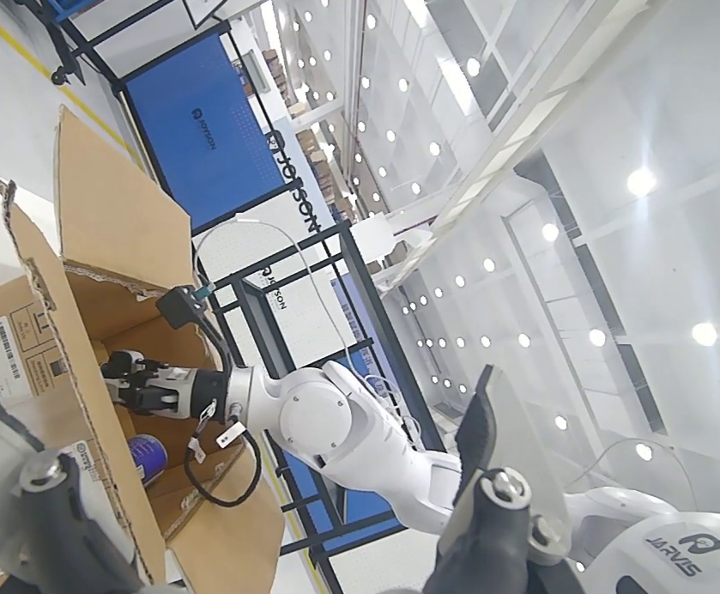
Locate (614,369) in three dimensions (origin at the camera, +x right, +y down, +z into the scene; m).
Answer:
(2.905, 0.844, 5.135)

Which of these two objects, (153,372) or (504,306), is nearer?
(153,372)

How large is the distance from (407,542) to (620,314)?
12.030 feet

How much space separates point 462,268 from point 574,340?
1.778 meters

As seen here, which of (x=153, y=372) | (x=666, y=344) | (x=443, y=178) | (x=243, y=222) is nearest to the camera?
(x=153, y=372)

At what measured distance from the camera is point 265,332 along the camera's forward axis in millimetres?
1202

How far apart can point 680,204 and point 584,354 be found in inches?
76.45

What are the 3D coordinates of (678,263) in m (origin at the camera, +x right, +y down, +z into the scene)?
(3.028, -0.303, 4.432)

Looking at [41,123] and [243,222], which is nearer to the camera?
[41,123]

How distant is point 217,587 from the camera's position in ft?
0.931

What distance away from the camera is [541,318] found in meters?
5.630

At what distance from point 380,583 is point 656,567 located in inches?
131.31

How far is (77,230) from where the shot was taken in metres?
0.305

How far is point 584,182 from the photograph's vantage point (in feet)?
16.221

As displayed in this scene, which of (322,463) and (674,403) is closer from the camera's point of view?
(322,463)

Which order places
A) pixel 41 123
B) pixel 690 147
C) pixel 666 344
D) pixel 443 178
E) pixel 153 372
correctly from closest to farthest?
pixel 153 372 → pixel 41 123 → pixel 690 147 → pixel 666 344 → pixel 443 178

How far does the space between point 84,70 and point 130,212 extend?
3.421 meters

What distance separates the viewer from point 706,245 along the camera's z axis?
162.35 inches

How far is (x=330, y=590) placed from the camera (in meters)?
2.966

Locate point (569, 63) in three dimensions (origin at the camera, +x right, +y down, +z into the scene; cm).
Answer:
(179.3, -200.3, 407.1)

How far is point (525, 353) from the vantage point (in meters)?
6.006

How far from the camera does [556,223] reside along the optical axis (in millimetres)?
5259

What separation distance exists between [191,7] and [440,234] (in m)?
4.405
